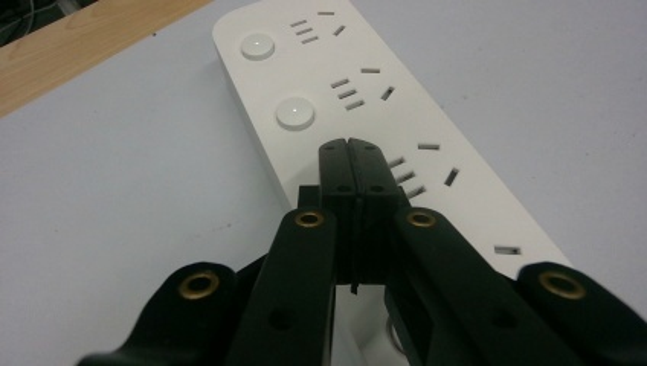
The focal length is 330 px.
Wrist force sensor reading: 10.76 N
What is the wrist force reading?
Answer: 10.76 N
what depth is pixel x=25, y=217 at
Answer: about 6.0 inches
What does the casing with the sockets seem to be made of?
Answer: White plastic
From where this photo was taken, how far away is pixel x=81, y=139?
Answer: about 6.7 inches
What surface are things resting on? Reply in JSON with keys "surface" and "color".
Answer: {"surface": "flat, smooth tabletop or sheet", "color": "light grey"}
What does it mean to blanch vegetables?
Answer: Boil briefly, then cool in ice water
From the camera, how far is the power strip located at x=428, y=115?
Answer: about 5.0 inches
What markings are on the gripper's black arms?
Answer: They have brass-coloured rings around small holes.
